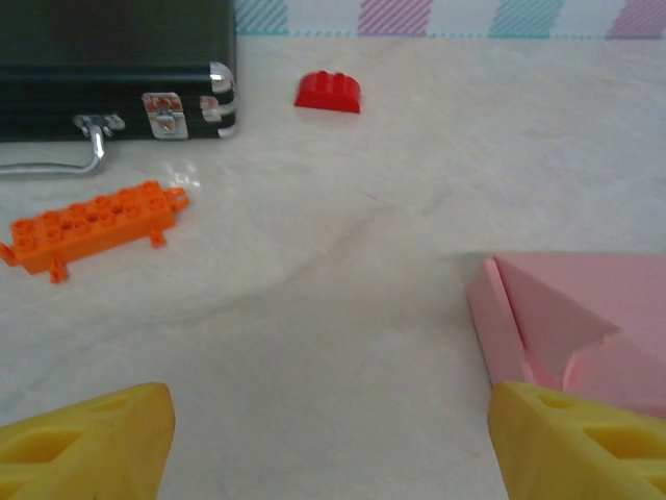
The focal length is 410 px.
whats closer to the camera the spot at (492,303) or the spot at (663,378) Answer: The spot at (663,378).
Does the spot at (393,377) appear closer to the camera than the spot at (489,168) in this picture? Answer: Yes.
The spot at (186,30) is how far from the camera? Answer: 32.4 cm.
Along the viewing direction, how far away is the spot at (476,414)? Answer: 23.6 cm.
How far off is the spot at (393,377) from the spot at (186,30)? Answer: 30.5 cm.
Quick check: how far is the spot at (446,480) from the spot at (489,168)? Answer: 25.8 cm.
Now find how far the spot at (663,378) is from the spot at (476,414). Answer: 11.8 cm.
